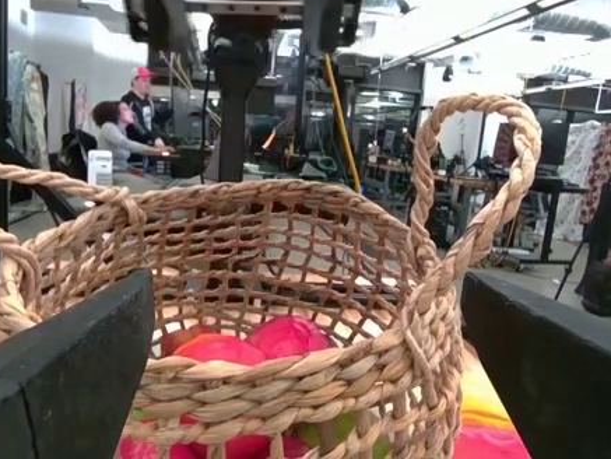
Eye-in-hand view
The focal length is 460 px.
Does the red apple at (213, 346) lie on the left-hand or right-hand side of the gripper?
Left for the red apple at (213, 346).
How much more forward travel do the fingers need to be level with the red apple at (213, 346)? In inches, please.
Around 6 in to go.
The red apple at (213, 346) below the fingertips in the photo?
Yes.
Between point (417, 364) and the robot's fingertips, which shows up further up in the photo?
In the photo, the robot's fingertips appear further up.
